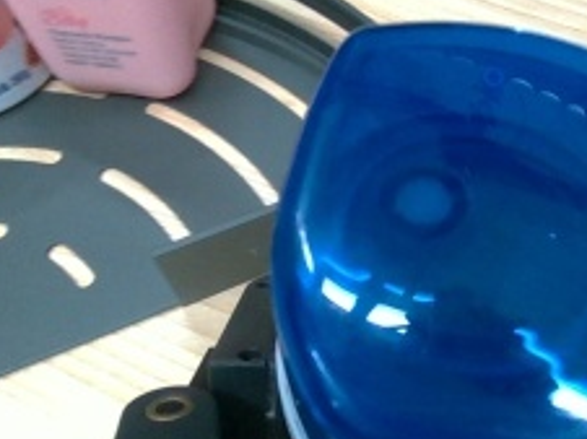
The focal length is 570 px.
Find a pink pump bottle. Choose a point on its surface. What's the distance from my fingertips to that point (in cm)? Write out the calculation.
Where the fingertips would meet: at (391, 323), depth ~ 11.2 cm
Pink pump bottle: at (115, 29), depth ~ 21.9 cm
Forward = object depth - fingertip depth = 21.9 - 11.2 = 10.7 cm
Right of the fingertips ~ -9.9 cm
Down from the fingertips ~ -10.8 cm
Distance = sqrt(forward**2 + right**2 + down**2) = sqrt(10.7**2 + (-9.9)**2 + (-10.8)**2) = 18.1 cm
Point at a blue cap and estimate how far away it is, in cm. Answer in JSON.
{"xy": [564, 266], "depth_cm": 7.0}
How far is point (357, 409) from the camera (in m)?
0.065
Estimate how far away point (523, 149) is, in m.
0.074
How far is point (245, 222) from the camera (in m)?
0.189
